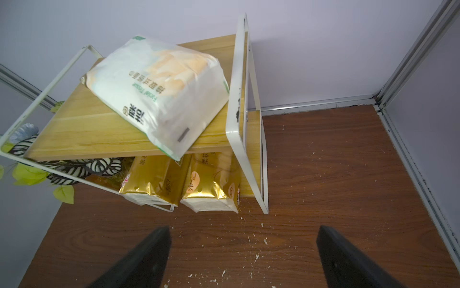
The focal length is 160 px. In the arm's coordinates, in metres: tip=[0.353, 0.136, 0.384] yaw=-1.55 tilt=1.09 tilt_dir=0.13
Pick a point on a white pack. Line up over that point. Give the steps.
White pack: at (158, 82)
Spot straight below the gripper: (267, 260)
Error right in the image ≈ -0.054 m
Error up in the image ≈ 0.094 m
Image right, in the arm's axes = (cos(yaw), sin(yaw)) = (cos(-1.55), sin(-1.55)) = (0.021, -1.000)
Image up, in the arm's axes = (-sin(yaw), cos(yaw)) = (1.000, 0.021)
Move = error right · image right + error up · image up = -0.054 · (0.021, -1.000) + 0.094 · (1.000, 0.021) = (0.093, 0.056) m
Target = tip + move = (0.353, 0.136) + (0.093, 0.056) = (0.446, 0.192) m
Length of the move = √(0.093² + 0.056²) = 0.109 m
Already lined up (within 0.02 m)? 0.109 ≥ 0.02, so no
